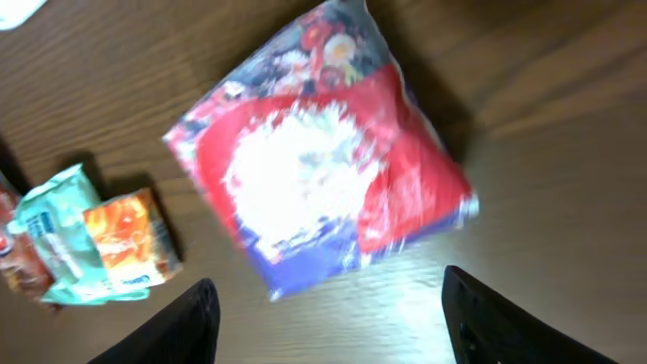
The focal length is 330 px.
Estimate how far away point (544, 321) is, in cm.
21.2
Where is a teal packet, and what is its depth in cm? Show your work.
Location: (51, 208)
Edges: (37, 187), (99, 304)
Apparent span = √((99 − 37)² + (304 − 187)²) = 132 px
Actual span ≈ 10.9 cm
Depth = focal length × actual span ÷ apparent span = 330 × 10.9 ÷ 132 = 27.2 cm
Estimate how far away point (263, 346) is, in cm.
28.5
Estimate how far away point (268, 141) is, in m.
0.157
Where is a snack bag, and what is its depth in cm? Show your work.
Location: (124, 222)
Edges: (114, 199), (151, 285)
Apparent span = √((151 − 114)² + (285 − 199)²) = 94 px
Actual span ≈ 7.2 cm
Depth = focal length × actual span ÷ apparent span = 330 × 7.2 ÷ 94 = 25.3 cm
